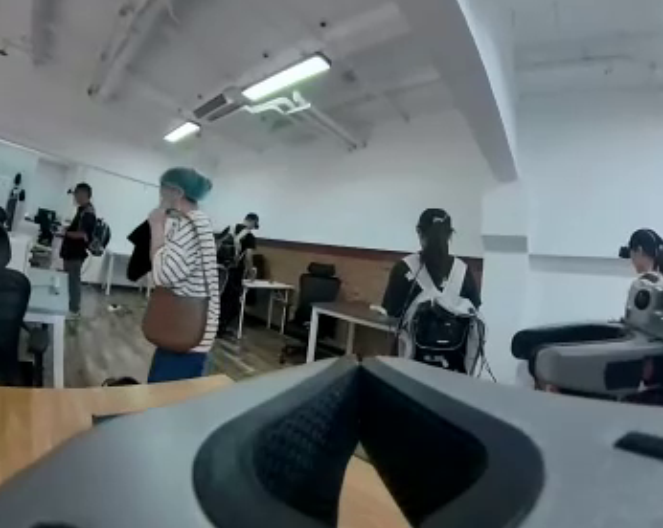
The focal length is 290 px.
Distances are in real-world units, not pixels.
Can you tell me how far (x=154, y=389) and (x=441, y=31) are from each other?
162.2 cm

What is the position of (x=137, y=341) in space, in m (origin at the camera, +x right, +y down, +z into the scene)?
(-2.130, 0.903, 2.903)

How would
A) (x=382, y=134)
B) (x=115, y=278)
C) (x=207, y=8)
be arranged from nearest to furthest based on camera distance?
1. (x=207, y=8)
2. (x=382, y=134)
3. (x=115, y=278)

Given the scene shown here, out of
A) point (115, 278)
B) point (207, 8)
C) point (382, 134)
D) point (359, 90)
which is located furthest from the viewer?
point (115, 278)

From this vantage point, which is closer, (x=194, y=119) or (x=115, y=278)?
(x=194, y=119)

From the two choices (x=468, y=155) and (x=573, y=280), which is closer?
(x=573, y=280)

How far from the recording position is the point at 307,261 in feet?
13.902

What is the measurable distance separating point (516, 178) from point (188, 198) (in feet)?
8.523

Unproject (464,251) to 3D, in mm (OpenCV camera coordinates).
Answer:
(1426, -109, 2929)

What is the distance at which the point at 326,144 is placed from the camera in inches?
161.89

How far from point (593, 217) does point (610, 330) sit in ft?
9.390

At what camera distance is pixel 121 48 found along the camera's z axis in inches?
105.24

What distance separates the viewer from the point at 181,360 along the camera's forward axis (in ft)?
3.825

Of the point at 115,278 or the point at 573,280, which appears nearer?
the point at 573,280

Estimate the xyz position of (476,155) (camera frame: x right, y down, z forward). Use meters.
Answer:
(1.617, -1.181, 2.846)

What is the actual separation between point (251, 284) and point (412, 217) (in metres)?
2.331

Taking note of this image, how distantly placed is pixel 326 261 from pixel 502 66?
10.155ft

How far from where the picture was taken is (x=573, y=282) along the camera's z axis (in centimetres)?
220.0

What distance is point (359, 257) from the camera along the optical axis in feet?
12.182

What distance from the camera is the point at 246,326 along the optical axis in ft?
14.733

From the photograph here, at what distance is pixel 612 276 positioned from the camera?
1982 millimetres

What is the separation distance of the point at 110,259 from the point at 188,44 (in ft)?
12.535

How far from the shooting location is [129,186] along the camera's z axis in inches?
191.61
